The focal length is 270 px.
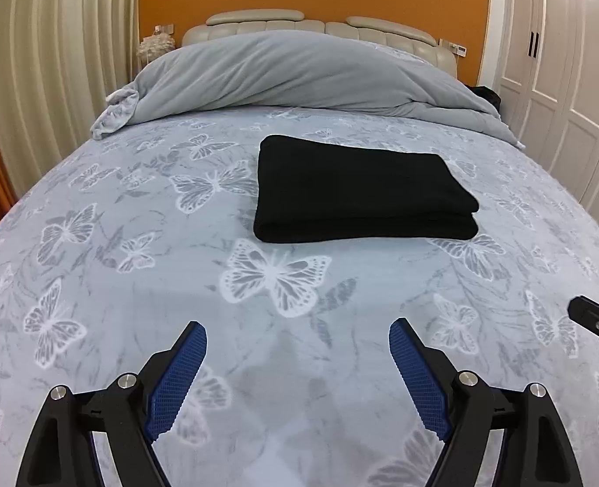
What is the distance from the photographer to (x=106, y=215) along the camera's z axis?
348 mm

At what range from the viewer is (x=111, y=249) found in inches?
11.49

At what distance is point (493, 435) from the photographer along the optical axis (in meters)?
0.141

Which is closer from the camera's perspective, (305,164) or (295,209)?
(295,209)

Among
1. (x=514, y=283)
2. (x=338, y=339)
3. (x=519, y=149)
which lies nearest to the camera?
(x=338, y=339)

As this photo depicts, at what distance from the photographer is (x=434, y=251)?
31.6 cm

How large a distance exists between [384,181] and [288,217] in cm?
15.4

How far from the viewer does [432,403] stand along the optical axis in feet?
0.225

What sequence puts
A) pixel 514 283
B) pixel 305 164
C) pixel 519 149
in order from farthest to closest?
pixel 519 149 > pixel 305 164 > pixel 514 283

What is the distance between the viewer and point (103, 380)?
0.170m

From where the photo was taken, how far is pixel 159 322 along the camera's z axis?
0.224 m

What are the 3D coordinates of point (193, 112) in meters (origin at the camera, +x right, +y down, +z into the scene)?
(-0.355, -0.444, 0.789)

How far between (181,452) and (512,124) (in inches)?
96.40

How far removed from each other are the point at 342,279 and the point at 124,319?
23.0 cm

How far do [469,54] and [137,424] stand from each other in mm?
2588

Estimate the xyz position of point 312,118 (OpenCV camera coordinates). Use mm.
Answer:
(36, -361, 728)

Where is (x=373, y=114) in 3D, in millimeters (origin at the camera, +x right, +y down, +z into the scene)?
(251, -445, 833)

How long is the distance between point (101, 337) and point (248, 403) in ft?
0.522

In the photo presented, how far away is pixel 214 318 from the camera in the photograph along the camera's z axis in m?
0.235

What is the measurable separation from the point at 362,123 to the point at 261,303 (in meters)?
0.663

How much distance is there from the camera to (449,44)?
4.770 ft

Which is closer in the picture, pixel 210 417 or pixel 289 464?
pixel 289 464

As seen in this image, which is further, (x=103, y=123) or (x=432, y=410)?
(x=103, y=123)
